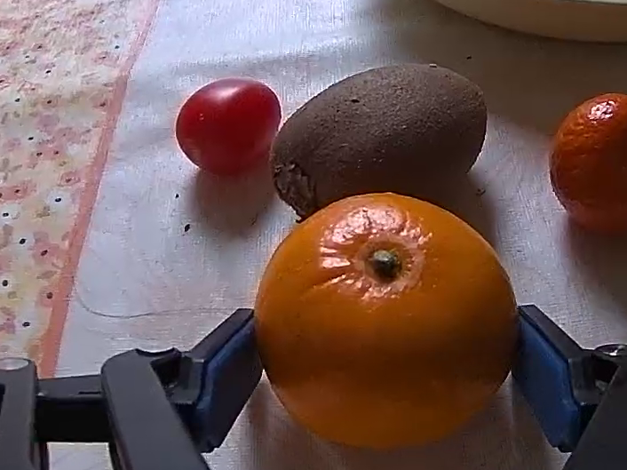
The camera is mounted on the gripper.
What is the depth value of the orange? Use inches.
Approximately 4.7 in.
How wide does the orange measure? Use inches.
I'd estimate 2.0 in.
